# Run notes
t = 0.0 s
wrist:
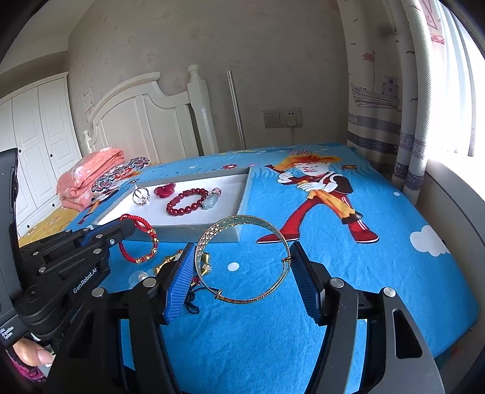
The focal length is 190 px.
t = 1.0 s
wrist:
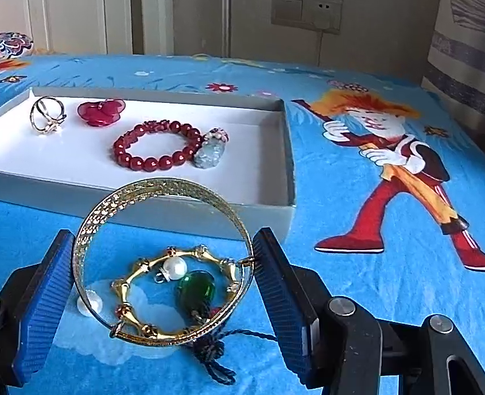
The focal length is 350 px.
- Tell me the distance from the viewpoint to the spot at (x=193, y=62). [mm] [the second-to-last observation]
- Its depth is about 750 mm.
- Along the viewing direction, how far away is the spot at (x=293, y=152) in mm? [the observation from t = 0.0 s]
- The spot at (x=293, y=152) sits about 499 mm away.
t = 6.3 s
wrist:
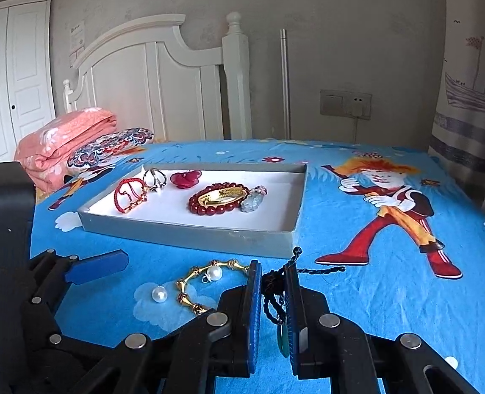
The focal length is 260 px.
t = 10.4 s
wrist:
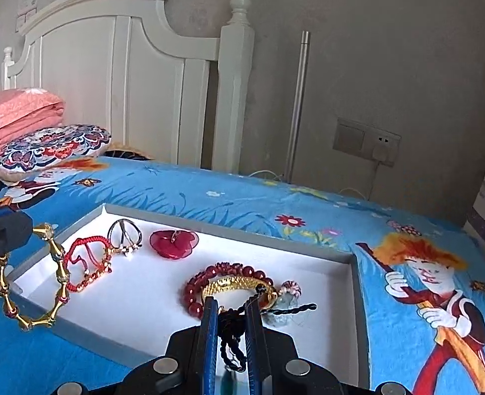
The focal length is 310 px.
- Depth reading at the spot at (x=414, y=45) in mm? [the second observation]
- Roughly 733 mm.
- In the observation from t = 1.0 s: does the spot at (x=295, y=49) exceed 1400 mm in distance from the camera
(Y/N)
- N
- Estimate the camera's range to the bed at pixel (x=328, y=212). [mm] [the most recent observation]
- It's roughly 458 mm from the lens.
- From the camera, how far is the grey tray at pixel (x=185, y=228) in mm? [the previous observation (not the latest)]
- 254 mm from the camera.
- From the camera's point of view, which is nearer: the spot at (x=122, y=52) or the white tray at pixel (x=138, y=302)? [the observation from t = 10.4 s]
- It looks like the white tray at pixel (x=138, y=302) is nearer.
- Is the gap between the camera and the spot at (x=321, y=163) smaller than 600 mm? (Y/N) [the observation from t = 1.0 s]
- Y
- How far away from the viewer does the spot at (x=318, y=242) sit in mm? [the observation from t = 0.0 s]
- Estimated at 198 mm.
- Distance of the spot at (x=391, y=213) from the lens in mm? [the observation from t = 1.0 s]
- Close to 266 mm.
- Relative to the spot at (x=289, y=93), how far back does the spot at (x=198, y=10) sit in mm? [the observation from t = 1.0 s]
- by 366 mm
